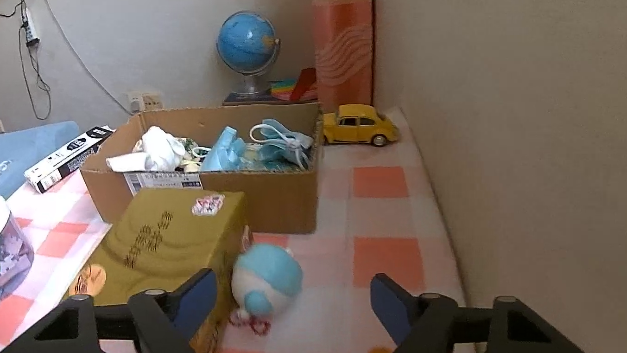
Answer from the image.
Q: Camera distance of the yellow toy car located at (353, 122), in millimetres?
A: 414 mm
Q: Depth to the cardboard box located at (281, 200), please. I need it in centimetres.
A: 27.4 cm
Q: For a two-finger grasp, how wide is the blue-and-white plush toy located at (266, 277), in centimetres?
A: 4.7 cm
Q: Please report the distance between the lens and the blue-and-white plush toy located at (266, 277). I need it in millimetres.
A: 213 mm
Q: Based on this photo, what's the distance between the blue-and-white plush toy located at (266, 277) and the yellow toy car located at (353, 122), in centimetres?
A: 26.3 cm
